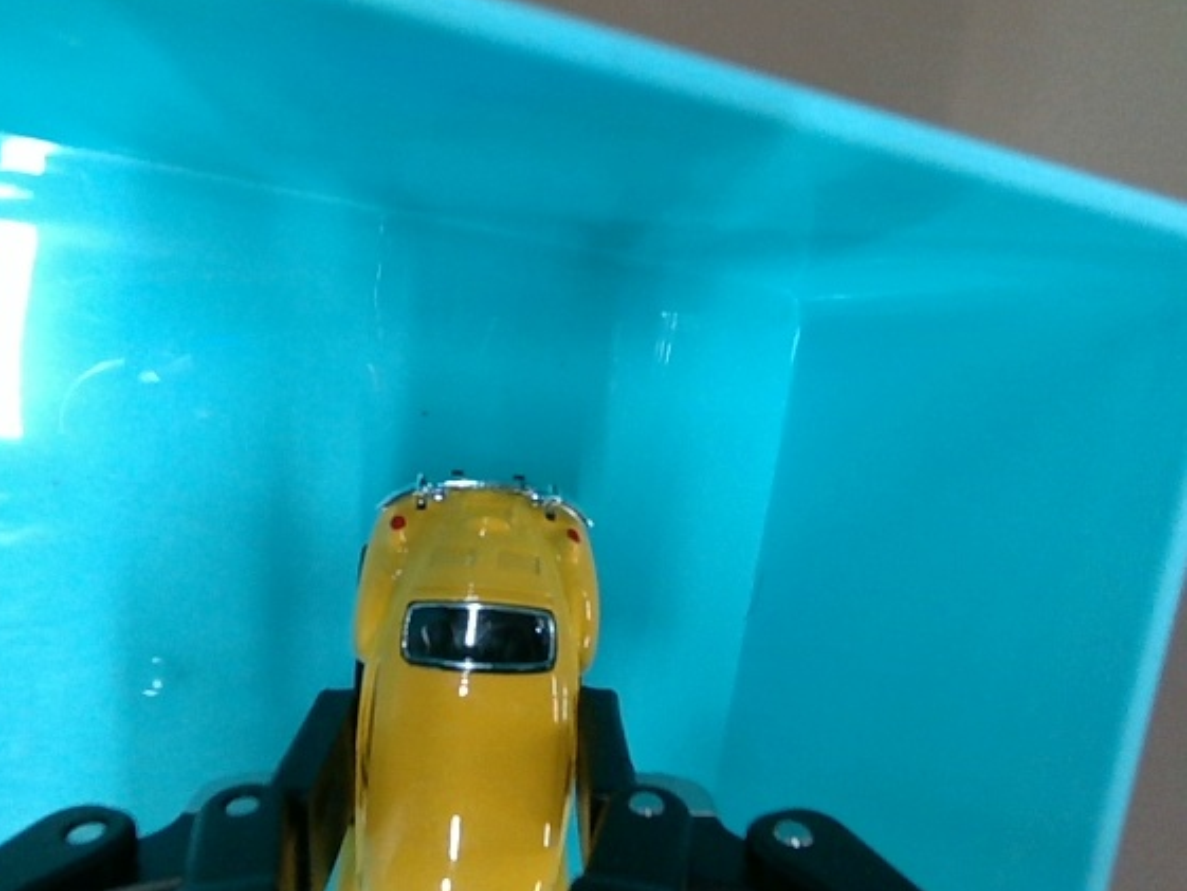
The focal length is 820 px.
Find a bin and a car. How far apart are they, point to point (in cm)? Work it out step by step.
Bin: pixel (151, 439), depth ≈ 17.3 cm
Car: pixel (466, 650), depth ≈ 13.9 cm
Gap in the image plane ≈ 7.7 cm
Depth gap = 17.3 − 13.9 = 3.4 cm
Total distance = √(gap in the image plane² + depth gap²) = √(7.7² + 3.4²) = 8.4 cm
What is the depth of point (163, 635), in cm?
18.0
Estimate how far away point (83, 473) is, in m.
0.170
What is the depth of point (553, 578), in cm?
14.8
